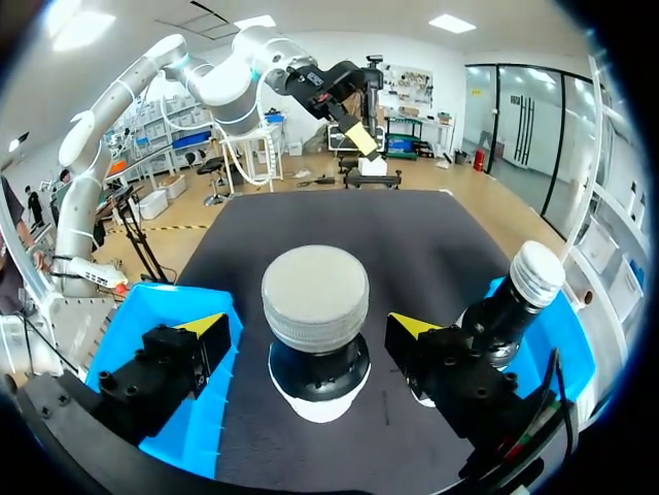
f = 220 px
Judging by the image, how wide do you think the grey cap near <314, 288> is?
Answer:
3.6 centimetres.
